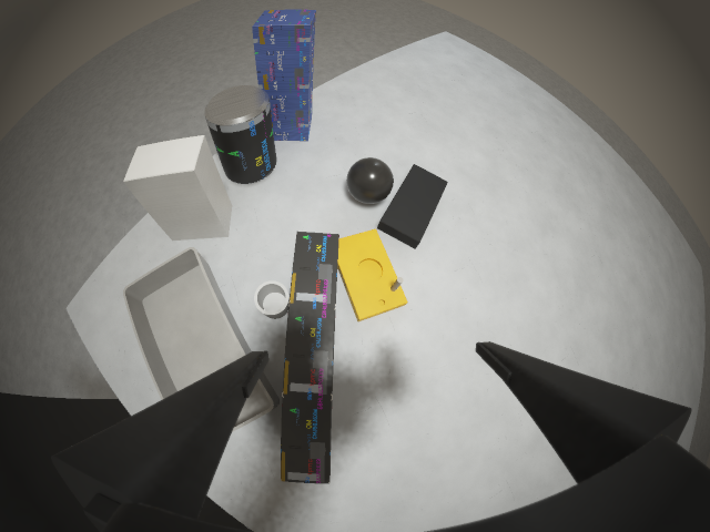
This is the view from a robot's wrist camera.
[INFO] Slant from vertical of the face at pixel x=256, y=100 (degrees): 89°
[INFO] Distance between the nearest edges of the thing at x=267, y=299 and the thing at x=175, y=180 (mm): 84mm
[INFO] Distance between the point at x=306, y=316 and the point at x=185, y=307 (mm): 162mm
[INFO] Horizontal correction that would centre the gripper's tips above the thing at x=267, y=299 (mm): 96mm
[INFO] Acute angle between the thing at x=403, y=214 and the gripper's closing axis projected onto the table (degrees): 60°
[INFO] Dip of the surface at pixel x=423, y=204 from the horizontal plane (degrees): 0°
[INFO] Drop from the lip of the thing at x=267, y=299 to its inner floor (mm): 24mm
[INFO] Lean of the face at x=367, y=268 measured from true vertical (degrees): 90°
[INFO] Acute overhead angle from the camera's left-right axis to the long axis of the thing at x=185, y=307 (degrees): 56°
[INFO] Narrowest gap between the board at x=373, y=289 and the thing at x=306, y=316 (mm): 4mm
